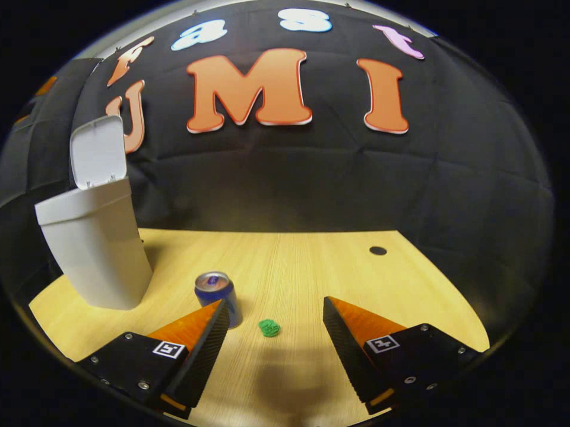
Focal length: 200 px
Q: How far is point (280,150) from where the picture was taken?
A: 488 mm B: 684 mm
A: A
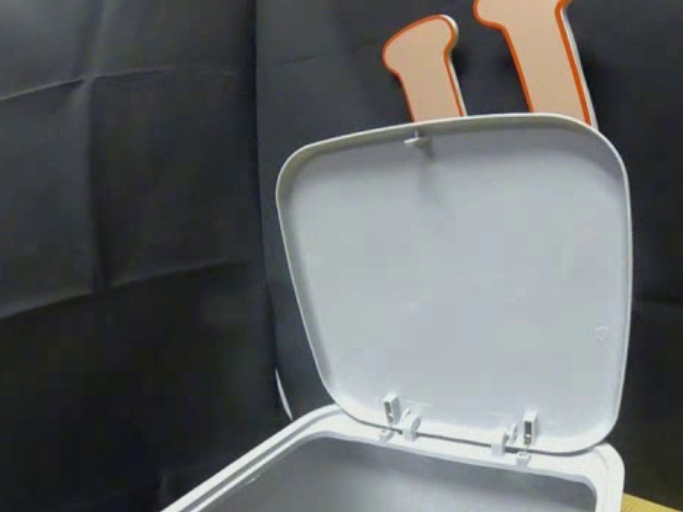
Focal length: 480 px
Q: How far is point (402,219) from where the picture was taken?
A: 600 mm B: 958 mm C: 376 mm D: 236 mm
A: D
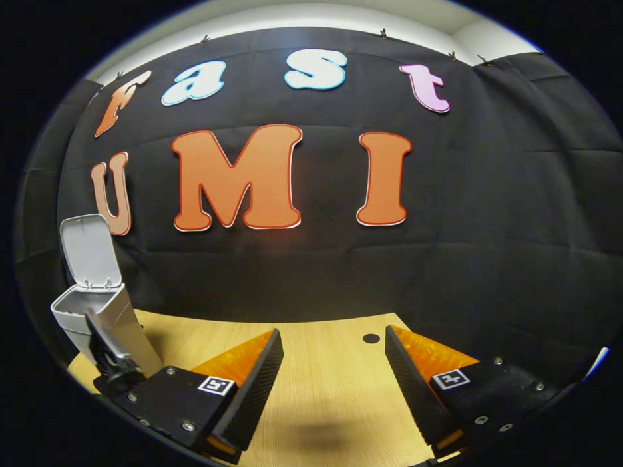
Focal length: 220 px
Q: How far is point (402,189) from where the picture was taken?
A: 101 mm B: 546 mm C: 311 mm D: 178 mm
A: B
